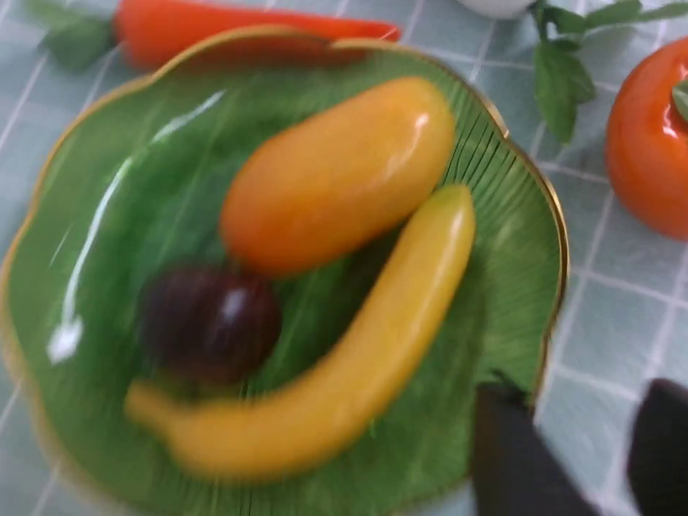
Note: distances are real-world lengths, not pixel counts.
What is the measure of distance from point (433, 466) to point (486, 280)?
9.1 cm

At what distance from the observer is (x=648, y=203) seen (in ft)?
0.941

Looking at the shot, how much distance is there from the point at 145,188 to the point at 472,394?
20.5 centimetres

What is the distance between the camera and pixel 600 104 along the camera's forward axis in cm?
36.1

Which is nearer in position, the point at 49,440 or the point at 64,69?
the point at 49,440

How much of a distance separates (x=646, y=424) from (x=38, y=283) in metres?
0.294

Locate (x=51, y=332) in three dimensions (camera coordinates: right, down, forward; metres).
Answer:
(-0.144, 0.037, 0.316)

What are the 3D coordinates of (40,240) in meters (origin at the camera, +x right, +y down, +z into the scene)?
(-0.154, -0.009, 0.325)

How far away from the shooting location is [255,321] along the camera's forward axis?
0.937ft

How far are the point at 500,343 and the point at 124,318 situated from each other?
194 millimetres

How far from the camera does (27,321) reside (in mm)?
314

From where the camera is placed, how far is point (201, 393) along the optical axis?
1.032ft

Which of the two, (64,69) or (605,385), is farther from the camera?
(64,69)

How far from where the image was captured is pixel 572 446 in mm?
312

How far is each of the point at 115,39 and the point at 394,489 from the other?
29.5 centimetres

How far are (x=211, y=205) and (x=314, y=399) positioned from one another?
5.82 inches

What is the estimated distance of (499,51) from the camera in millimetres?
378

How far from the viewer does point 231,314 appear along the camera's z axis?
28.1 centimetres

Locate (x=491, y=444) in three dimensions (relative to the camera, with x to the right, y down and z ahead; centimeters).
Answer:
(2.4, 3.0, 10.5)

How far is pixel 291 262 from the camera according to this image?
296 mm
